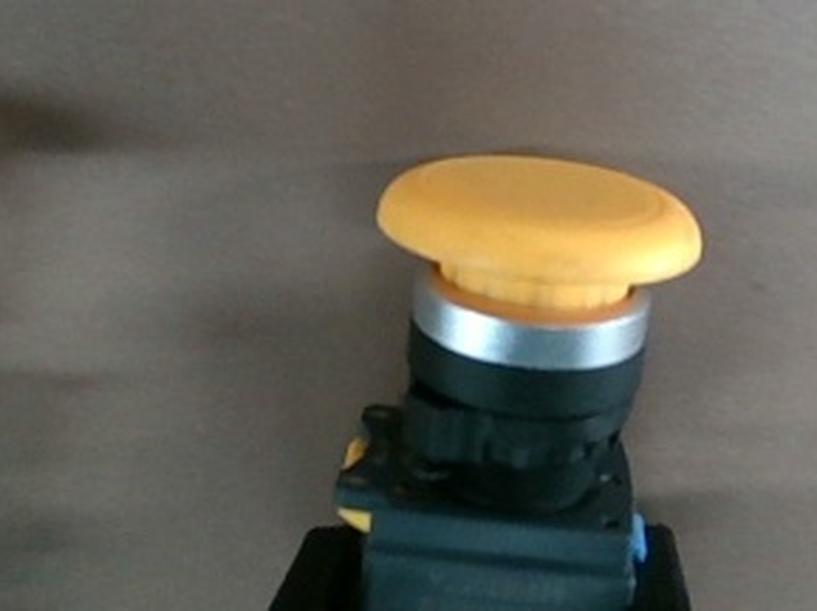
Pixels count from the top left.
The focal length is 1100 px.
real length of the small yellow-capped push button:
4.0 cm
the small yellow-capped push button depth value:
12.9 cm
